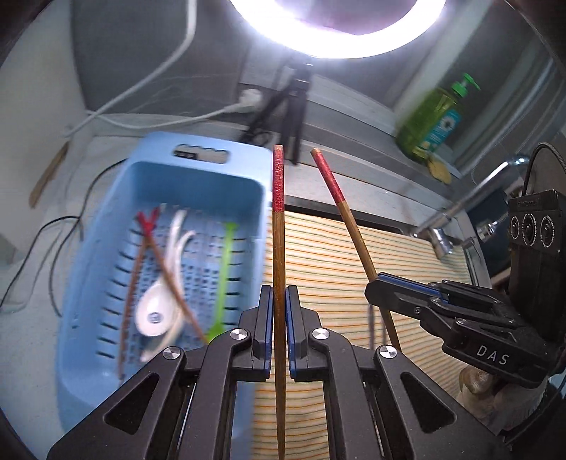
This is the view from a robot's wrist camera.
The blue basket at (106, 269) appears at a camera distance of 18 centimetres.
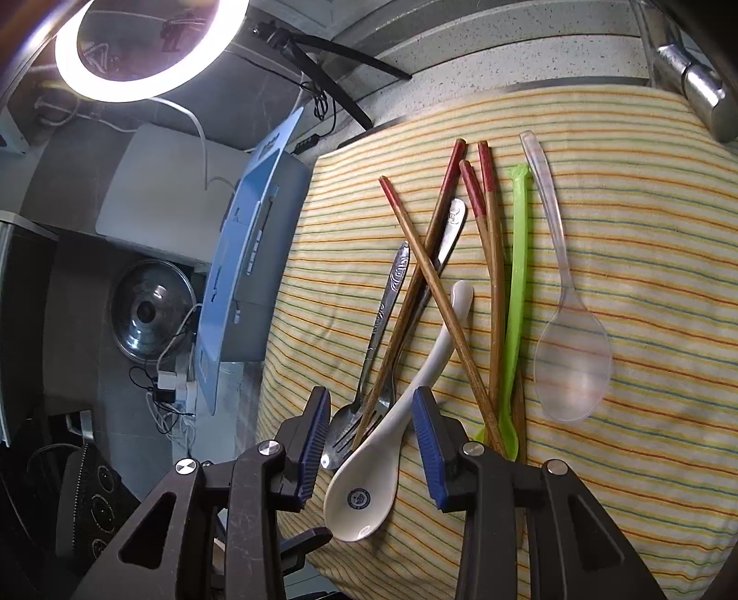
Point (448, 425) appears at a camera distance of 9 centimetres.
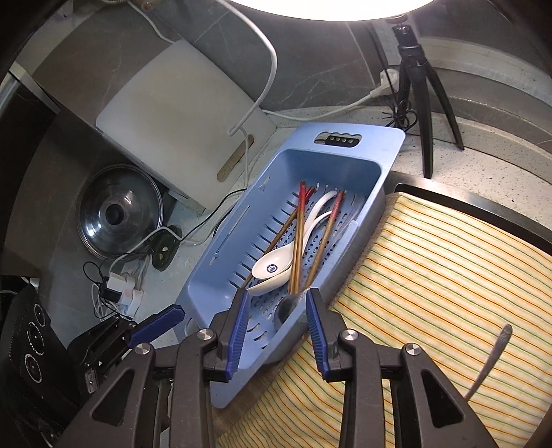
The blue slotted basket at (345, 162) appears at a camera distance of 24 centimetres.
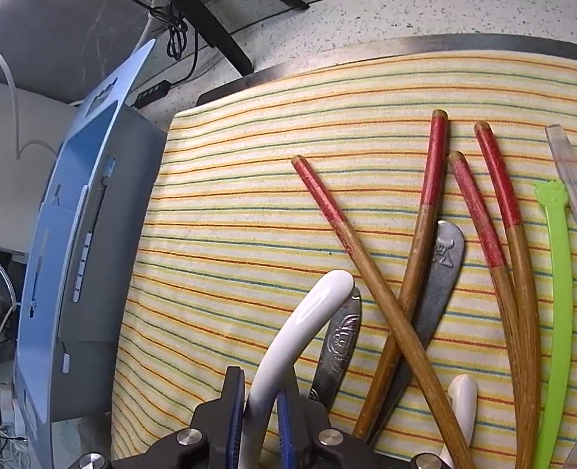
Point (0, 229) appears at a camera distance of 36 centimetres.
